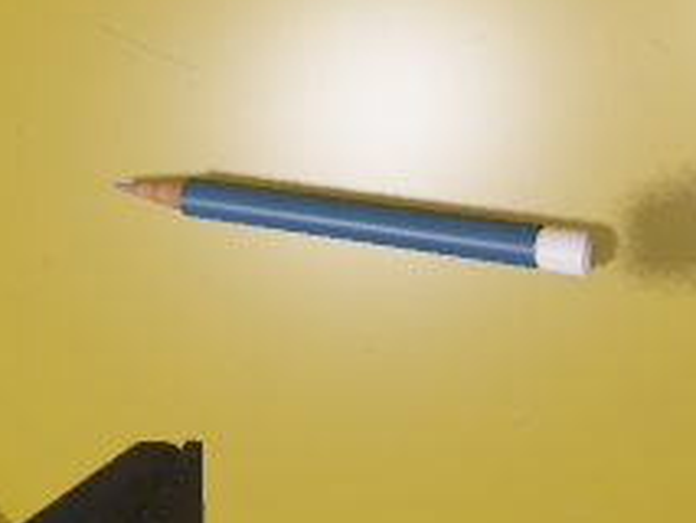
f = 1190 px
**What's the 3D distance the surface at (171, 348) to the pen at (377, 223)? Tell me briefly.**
56 mm or so.

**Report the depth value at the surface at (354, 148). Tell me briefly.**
Somewhere near 205 mm.

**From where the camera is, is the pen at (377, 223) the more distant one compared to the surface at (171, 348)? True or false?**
false

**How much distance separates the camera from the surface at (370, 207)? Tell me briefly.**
200 mm, roughly.

